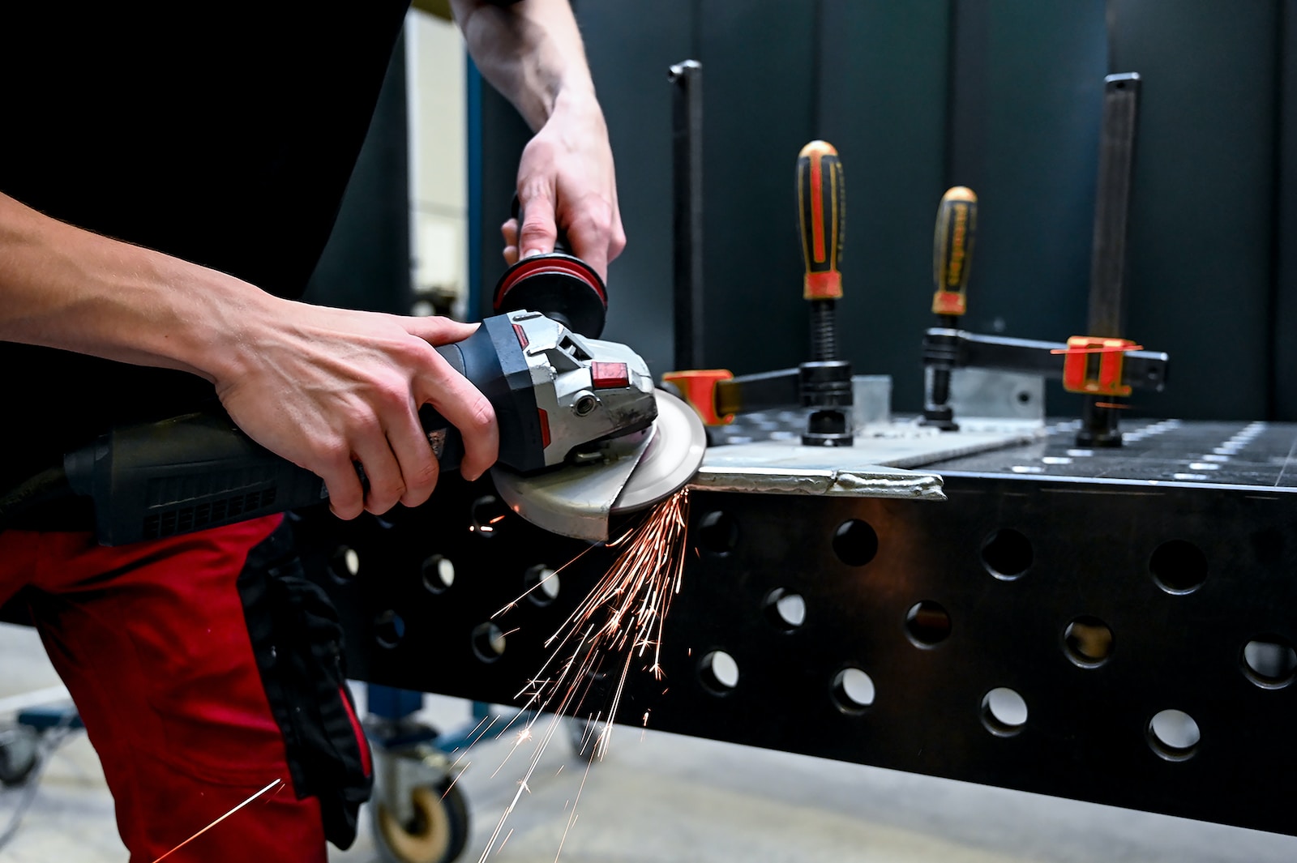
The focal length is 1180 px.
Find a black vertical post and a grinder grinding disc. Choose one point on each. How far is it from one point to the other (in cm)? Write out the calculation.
Black vertical post: at (1110, 244), depth ~ 95.9 cm
Grinder grinding disc: at (611, 476), depth ~ 66.2 cm
Gap in the image plane ~ 43.6 cm
Depth gap = 95.9 - 66.2 = 29.7 cm
Distance = sqrt(gap in the image plane**2 + depth gap**2) = sqrt(43.6**2 + 29.7**2) = 52.8 cm
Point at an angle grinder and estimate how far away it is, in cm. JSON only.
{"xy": [529, 387], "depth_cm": 62.3}
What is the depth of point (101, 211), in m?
0.692
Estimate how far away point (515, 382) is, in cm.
62.2
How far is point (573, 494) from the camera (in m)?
0.647
